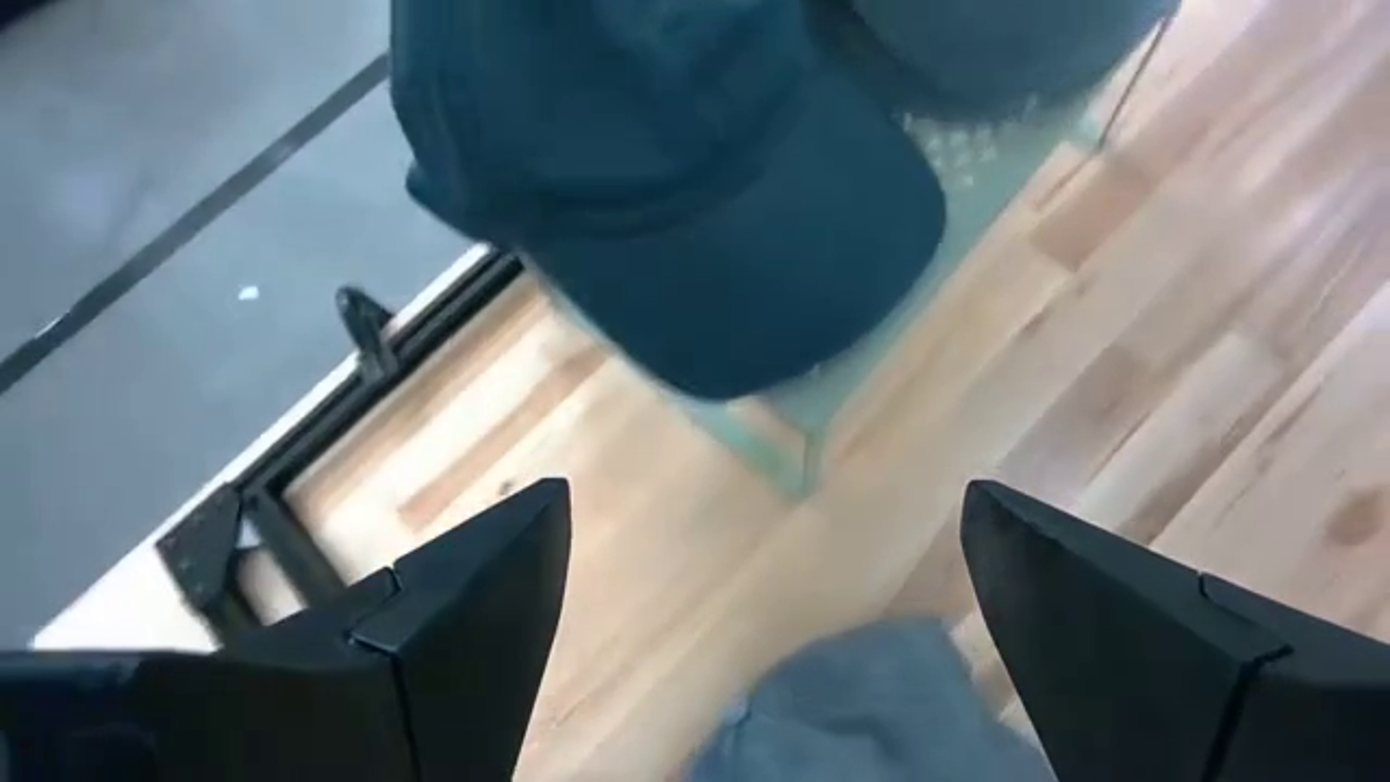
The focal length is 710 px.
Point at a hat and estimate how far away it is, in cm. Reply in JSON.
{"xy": [648, 144], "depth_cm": 24.2}
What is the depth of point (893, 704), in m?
0.323
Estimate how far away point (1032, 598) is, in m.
0.086
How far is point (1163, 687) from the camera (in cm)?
6.6
